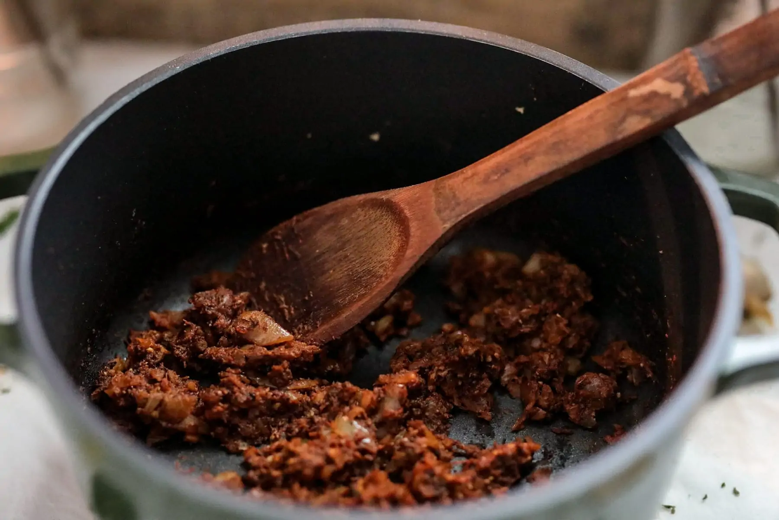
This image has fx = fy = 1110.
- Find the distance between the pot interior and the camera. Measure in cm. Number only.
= 36.6
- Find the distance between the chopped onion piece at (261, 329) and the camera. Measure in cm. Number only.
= 33.3
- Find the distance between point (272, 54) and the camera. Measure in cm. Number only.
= 33.2
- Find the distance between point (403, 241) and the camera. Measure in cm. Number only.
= 32.6
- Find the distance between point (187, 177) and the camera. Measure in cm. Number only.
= 35.3
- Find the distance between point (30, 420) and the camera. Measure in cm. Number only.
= 34.1
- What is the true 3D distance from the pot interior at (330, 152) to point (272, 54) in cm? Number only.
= 4.6
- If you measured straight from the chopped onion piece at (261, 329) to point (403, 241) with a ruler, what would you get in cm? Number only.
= 5.1
